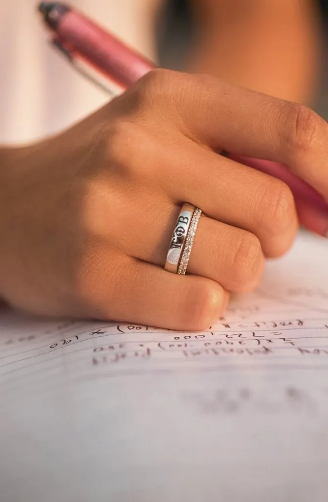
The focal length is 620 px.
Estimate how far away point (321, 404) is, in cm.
11.2
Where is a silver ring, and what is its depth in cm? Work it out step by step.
Pixel: (182, 239)
Edges: (173, 273), (191, 204)
Span in the image = sqrt((191 - 173)^2 + (273 - 204)^2) = 71 px
Actual span ≈ 1.6 cm
Depth = focal length * actual span / span in the image = 620 * 1.6 / 71 = 14.0 cm
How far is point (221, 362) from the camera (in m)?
0.123
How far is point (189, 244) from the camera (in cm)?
13.9
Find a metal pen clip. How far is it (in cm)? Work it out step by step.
Pixel: (82, 67)
Edges: (50, 39), (114, 97)
Span in the image = sqrt((114 - 50)^2 + (97 - 39)^2) = 86 px
Actual span ≈ 3.0 cm
Depth = focal length * actual span / span in the image = 620 * 3.0 / 86 = 21.6 cm
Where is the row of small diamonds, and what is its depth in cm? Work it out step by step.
Pixel: (189, 242)
Edges: (180, 274), (198, 209)
Span in the image = sqrt((198 - 180)^2 + (274 - 209)^2) = 67 px
Actual span ≈ 1.5 cm
Depth = focal length * actual span / span in the image = 620 * 1.5 / 67 = 13.9 cm
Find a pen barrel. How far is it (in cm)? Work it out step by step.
Pixel: (102, 49)
Edges: (59, 21), (142, 75)
Span in the image = sqrt((142 - 59)^2 + (75 - 21)^2) = 99 px
Actual span ≈ 3.1 cm
Depth = focal length * actual span / span in the image = 620 * 3.1 / 99 = 19.4 cm
